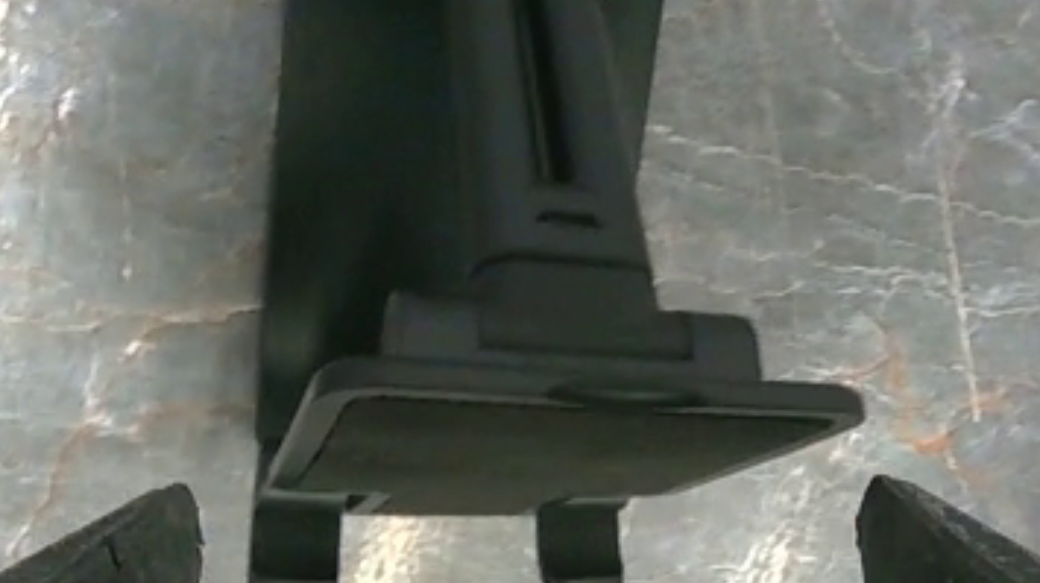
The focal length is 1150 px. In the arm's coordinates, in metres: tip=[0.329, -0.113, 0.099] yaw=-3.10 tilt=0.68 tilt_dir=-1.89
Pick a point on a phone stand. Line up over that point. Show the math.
Phone stand: pixel (511, 297)
Going straight down, the gripper lands at: (498, 475)
Offset right in the image ≈ -0.002 m
Offset up in the image ≈ 0.029 m
Image right, in the arm's axes = (cos(yaw), sin(yaw)) = (cos(-3.10), sin(-3.10)) = (-0.999, -0.042)
Image up, in the arm's axes = (-sin(yaw), cos(yaw)) = (0.042, -0.999)
Move = offset right × image right + offset up × image up = -0.002 × (-0.999, -0.042) + 0.029 × (0.042, -0.999) = (0.003, -0.029) m
New position = tip + move = (0.329, -0.113) + (0.003, -0.029) = (0.332, -0.142) m
Length of the move = √(0.003² + (-0.029)²) = 0.029 m
Lined up before the move (within 0.02 m)? 0.029 ≥ 0.02, so no
